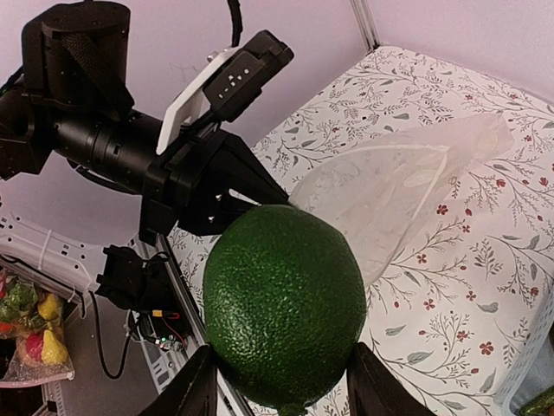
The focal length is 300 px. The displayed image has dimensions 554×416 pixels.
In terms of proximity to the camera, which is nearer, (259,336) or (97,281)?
(259,336)

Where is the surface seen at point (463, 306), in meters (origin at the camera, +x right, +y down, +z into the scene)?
(0.223, 0.120, 0.294)

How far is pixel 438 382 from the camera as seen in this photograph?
260 mm

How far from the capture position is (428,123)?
461 mm

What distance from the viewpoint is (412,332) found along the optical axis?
307 mm

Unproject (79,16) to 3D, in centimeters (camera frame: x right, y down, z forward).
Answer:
(-11.6, -11.1, 12.0)

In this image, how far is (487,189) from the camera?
353mm

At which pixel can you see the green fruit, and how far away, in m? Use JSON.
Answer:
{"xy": [284, 303], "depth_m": 0.079}

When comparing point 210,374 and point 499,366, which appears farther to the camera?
point 499,366

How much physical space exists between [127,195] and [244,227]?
0.60 metres

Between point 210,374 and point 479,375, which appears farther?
point 479,375

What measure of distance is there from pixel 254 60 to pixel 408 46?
0.66 metres

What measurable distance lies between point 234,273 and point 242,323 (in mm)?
15

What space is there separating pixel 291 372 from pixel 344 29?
30.48 inches

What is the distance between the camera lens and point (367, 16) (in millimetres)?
629

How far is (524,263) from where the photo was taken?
0.28 metres

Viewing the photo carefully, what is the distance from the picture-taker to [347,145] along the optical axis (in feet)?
1.70

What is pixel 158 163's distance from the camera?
0.16 m
